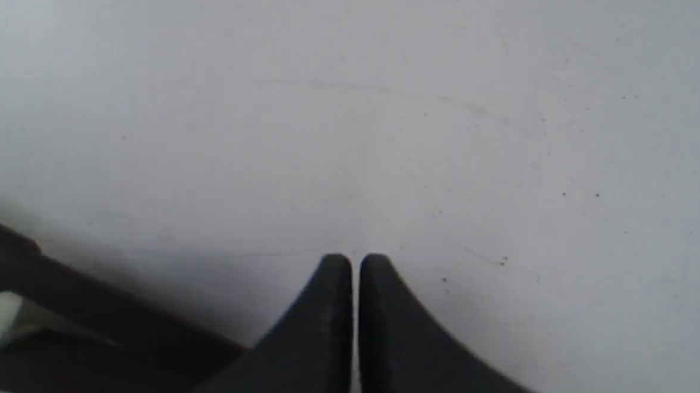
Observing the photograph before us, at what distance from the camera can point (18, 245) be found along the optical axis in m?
0.12

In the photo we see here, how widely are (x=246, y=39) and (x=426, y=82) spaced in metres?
0.05

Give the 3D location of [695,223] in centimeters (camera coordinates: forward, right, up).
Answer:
(13.7, 8.6, -0.7)

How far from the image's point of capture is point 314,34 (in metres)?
0.13

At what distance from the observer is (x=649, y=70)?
0.437 feet

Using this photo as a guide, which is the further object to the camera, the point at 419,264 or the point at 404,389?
the point at 419,264

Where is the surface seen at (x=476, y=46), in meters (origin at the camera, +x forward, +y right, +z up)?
(0.133, 0.031, 0.037)

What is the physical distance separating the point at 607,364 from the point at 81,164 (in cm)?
14.1

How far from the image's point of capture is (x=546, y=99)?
134 millimetres

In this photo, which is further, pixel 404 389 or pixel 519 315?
pixel 519 315

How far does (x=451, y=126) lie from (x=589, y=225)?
42mm

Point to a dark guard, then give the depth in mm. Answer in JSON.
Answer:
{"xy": [85, 313], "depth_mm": 116}

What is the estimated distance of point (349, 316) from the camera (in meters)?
0.10

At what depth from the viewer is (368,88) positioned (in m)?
0.13

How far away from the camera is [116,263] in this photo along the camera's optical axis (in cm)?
13.9

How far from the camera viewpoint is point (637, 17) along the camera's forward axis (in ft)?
0.43

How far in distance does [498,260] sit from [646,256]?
0.121 feet
